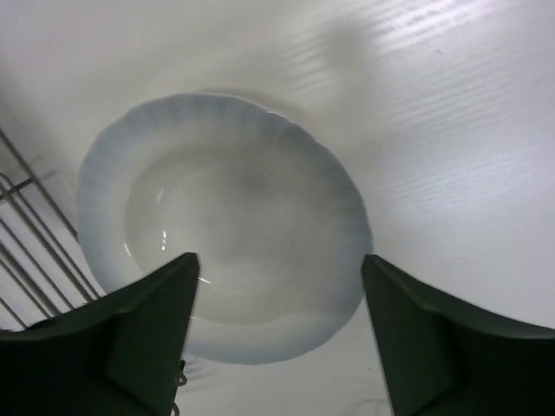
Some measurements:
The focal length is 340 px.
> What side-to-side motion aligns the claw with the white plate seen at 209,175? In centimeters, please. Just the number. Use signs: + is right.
-4
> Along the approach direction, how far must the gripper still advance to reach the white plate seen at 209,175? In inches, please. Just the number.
3
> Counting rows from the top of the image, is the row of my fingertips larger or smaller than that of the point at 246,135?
larger
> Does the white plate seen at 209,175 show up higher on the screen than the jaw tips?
yes
